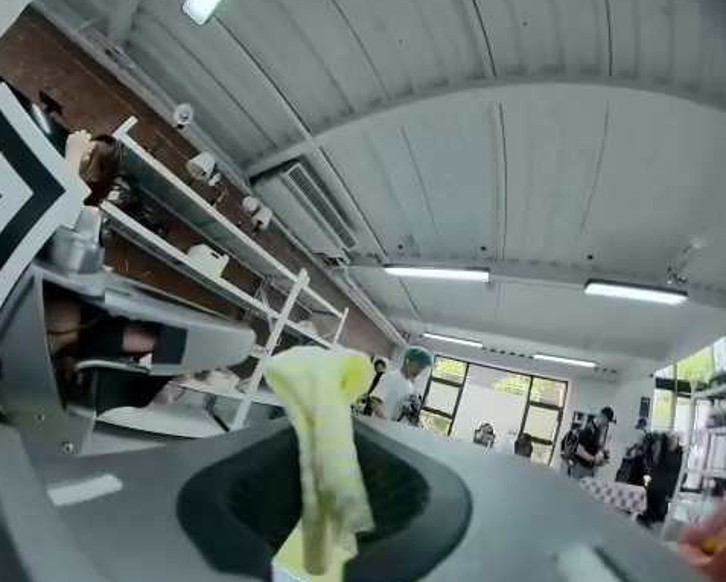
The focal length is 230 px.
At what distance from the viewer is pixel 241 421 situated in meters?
1.750

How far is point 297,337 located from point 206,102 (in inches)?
120.01

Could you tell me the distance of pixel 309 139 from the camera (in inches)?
63.12

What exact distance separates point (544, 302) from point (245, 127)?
4107 mm

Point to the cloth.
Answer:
[324,444]

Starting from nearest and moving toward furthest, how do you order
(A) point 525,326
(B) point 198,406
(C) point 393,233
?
(B) point 198,406 < (C) point 393,233 < (A) point 525,326

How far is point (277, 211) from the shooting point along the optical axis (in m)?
2.481

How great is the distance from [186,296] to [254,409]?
165.4cm

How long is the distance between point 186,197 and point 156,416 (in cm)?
174.6

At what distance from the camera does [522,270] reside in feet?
7.679

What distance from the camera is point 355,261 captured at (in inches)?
135.91

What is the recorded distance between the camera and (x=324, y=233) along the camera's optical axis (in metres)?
2.638

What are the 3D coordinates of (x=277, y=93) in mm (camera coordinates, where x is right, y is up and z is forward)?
(-547, 1397, 1261)

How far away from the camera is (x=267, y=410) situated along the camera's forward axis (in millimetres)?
2677

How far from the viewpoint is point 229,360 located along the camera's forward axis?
0.122 m

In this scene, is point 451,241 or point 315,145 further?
point 451,241

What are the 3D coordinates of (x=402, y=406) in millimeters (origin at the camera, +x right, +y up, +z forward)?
(309, -846, 1595)

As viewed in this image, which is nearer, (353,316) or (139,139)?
(139,139)
